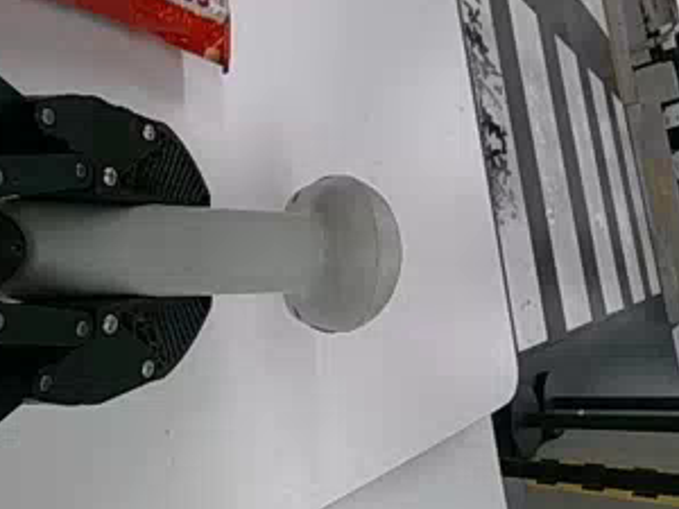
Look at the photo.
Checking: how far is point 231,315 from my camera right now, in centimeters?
Approximately 27.7 centimeters.

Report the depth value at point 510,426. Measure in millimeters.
Approximately 2112 millimeters.

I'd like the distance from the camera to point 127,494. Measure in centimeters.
Approximately 22.4 centimeters.

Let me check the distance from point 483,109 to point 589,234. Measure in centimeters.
Approximately 164.8 centimeters.

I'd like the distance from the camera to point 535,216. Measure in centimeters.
Approximately 277.3 centimeters.

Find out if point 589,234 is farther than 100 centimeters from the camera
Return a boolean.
True

